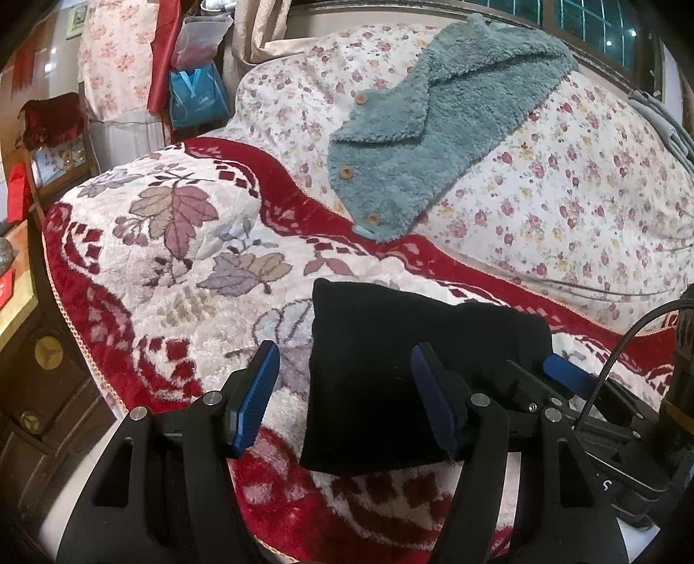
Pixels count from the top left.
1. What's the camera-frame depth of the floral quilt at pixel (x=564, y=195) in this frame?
approx. 38.5 centimetres
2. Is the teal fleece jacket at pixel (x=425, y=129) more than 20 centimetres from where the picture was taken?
yes
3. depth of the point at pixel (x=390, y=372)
approx. 16.7 centimetres
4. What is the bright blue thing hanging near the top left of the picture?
A blue bag
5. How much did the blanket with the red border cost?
I can't tell the blanket's price from the photo.
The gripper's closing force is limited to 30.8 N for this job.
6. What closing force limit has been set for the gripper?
The gripper's closing force is limited to 30.8 N.
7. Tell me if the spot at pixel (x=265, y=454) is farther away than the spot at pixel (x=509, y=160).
no
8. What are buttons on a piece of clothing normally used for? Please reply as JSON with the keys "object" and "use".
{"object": "buttons", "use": "fastening a garment closed"}
